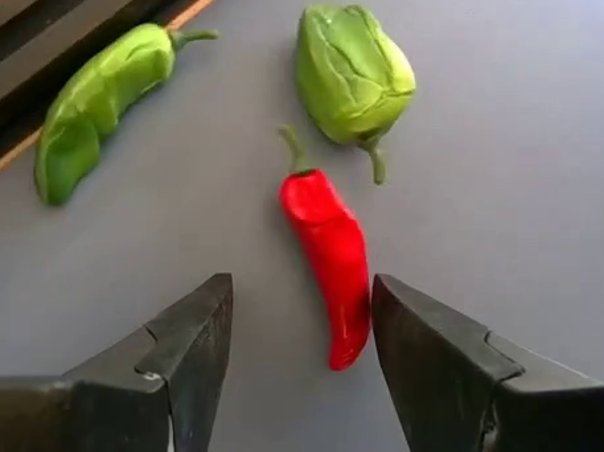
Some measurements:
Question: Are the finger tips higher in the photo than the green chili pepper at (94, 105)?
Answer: No.

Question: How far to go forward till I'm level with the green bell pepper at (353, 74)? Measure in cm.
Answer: It's 1.9 cm.

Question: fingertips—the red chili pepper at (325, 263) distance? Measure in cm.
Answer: Approximately 0.9 cm.

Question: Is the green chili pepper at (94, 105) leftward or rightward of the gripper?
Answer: That's left.

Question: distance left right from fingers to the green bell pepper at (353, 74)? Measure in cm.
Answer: Maybe 1.2 cm to the right.

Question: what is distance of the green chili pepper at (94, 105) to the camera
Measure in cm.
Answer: Depth: 10.0 cm.

